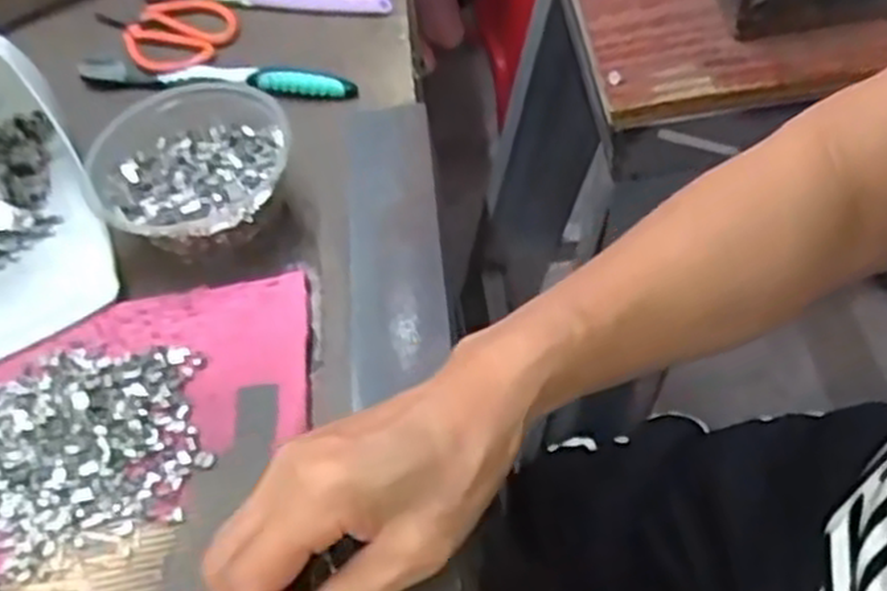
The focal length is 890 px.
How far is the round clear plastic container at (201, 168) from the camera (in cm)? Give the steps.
Edges: (85, 168), (287, 168)
Physical size across the line of sight ≈ 10.9 cm
Size in the image = 287 − 85 = 202 px
Depth = focal length × physical size ÷ size in the image = 890 × 10.9 ÷ 202 = 48.0 cm
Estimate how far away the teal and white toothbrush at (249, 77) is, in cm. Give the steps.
Edges: (77, 71), (357, 85)
Physical size across the line of sight ≈ 17.6 cm
Size in the image = √((357 − 77)² + (85 − 71)²) = 280 px
Depth = focal length × physical size ÷ size in the image = 890 × 17.6 ÷ 280 = 55.9 cm
